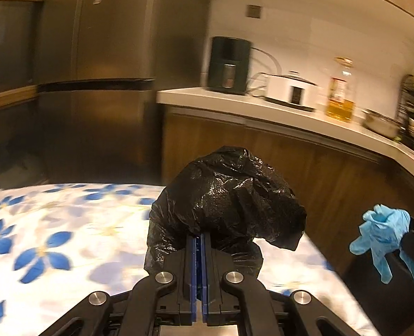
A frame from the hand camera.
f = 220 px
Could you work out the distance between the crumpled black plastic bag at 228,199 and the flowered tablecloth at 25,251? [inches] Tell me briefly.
I get 12.1 in.
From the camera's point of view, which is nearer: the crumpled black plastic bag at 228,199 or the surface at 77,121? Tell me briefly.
That's the crumpled black plastic bag at 228,199.
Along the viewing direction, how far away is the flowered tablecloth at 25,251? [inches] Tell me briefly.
Around 8.4 in.
